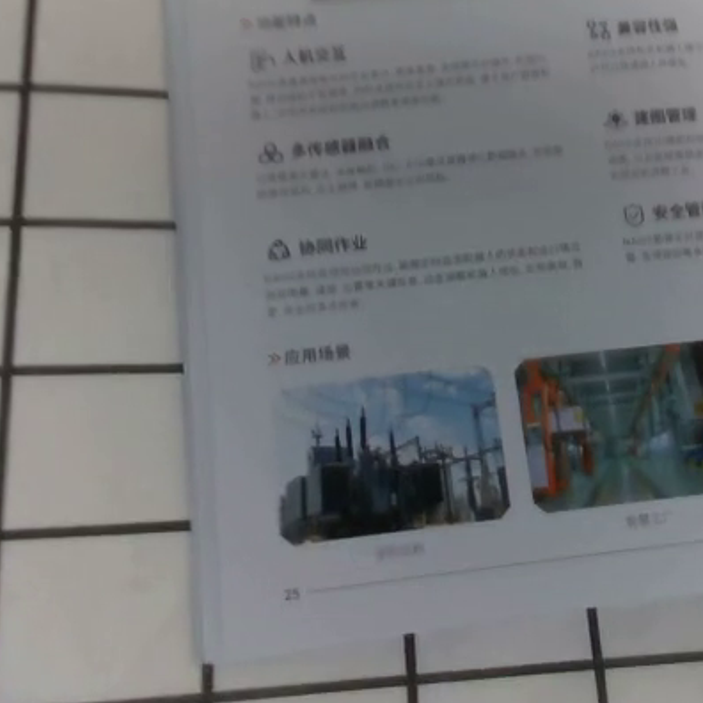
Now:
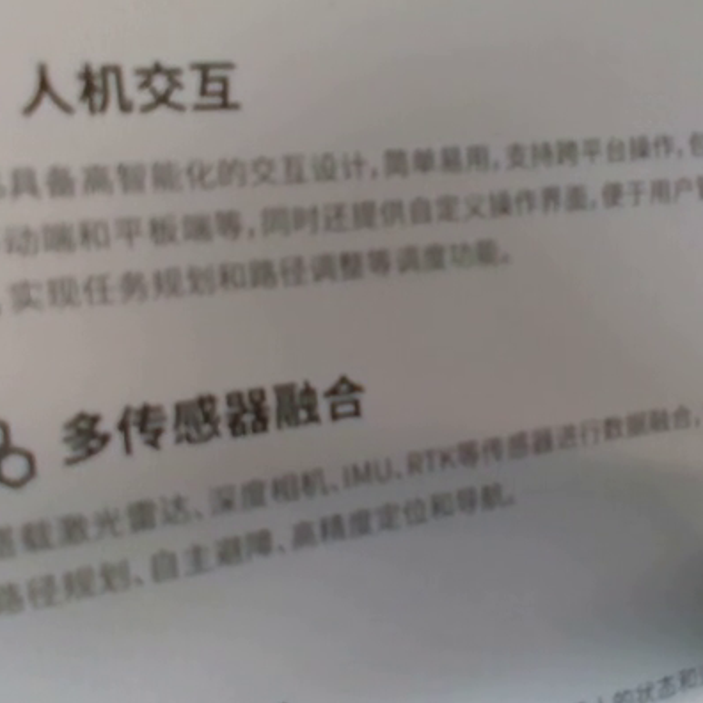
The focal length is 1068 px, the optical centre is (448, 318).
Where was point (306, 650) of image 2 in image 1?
[370, 236]
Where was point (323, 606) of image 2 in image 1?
[376, 221]
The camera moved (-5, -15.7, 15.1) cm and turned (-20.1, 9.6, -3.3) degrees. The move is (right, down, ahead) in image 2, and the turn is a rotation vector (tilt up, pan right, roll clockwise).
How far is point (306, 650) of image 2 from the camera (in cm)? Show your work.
In image 1: (370, 236)
Lens distortion: small
Corrected for the turn = (370, 236) rotated by (20.1, -9.6, 3.3) degrees = (185, -188)
Shift in y = -188 − 650 = -838 px
Pixels from centre = -188 − 318 = -506 px
Depth = (focal length × move down − pixels from centre × move ahead) ÷ shift = (1068 × (-15.7) − (-506) × 15.1) ÷ (-838) = (-16767.6 − (-7640.6)) ÷ (-838) = -9127 ÷ (-838) = 10.9 cm
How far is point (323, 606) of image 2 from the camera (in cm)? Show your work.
In image 1: (376, 221)
Lens distortion: small
Corrected for the turn = (376, 221) rotated by (20.1, -9.6, 3.3) degrees = (192, -206)
Shift in y = -206 − 606 = -812 px
Pixels from centre = -206 − 318 = -524 px
Depth = (focal length × move down − pixels from centre × move ahead) ÷ shift = (1068 × (-15.7) − (-524) × 15.1) ÷ (-812) = (-16767.6 − (-7912.4)) ÷ (-812) = -8855.2 ÷ (-812) = 10.9 cm
